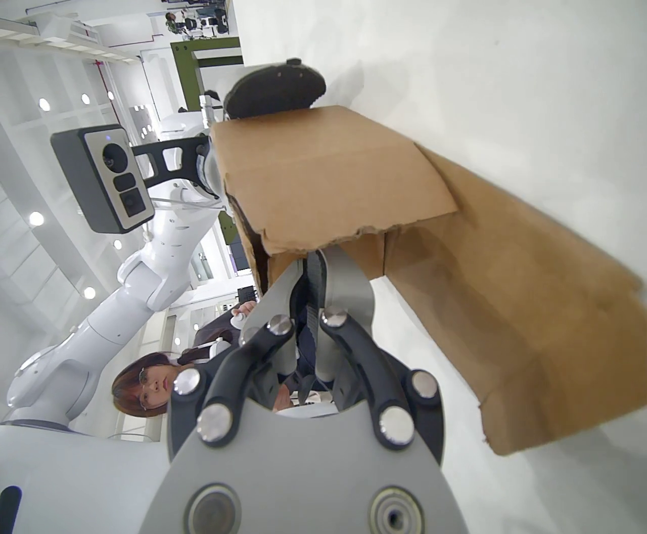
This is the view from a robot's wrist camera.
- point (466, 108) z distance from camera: 7.0 centimetres
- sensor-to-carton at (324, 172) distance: 8.7 centimetres
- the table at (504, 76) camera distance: 5.6 centimetres
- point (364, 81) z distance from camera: 11.6 centimetres
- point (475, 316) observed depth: 8.6 centimetres
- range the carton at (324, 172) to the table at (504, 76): 5.7 centimetres
